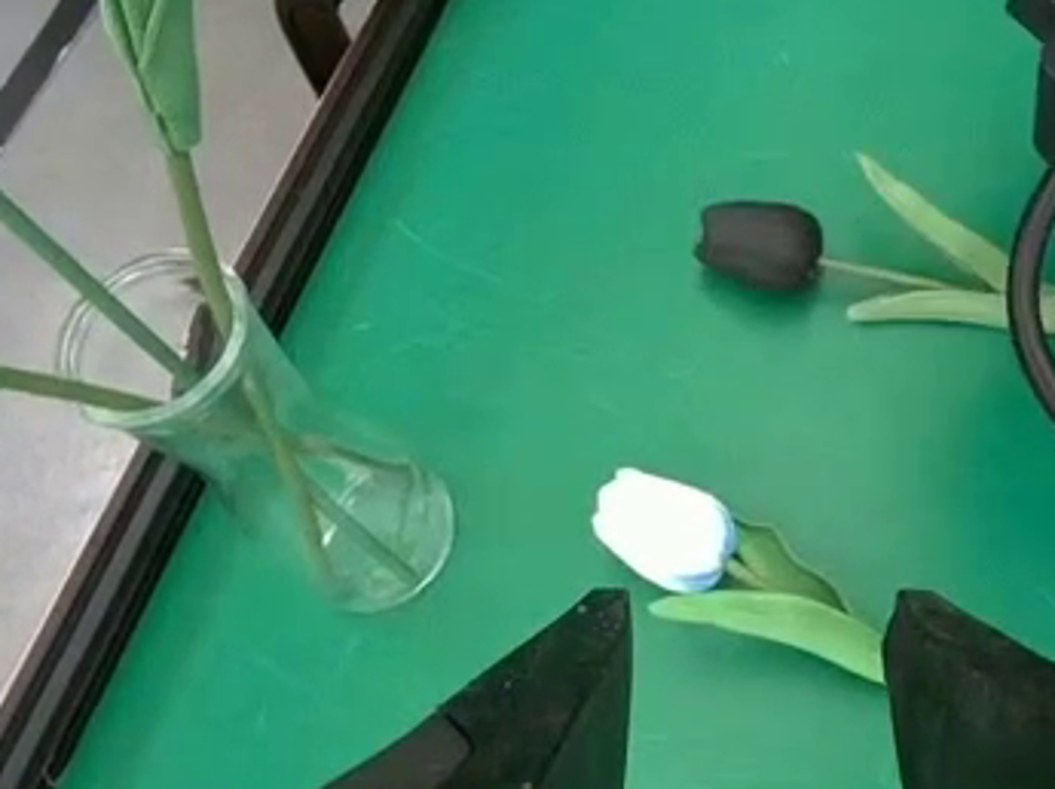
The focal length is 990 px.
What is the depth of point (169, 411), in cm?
22.6
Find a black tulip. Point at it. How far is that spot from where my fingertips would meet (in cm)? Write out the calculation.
Where the fingertips would meet: at (767, 633), depth ~ 11.0 cm
Black tulip: at (759, 246), depth ~ 37.5 cm
Ahead = object depth - fingertip depth = 37.5 - 11.0 = 26.5 cm
Right of the fingertips ~ 2.2 cm
Down from the fingertips ~ -10.0 cm
Straight-line distance = sqrt(ahead**2 + right**2 + down**2) = sqrt(26.5**2 + 2.2**2 + (-10.0)**2) = 28.4 cm
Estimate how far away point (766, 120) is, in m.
0.432
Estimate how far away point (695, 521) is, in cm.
32.7
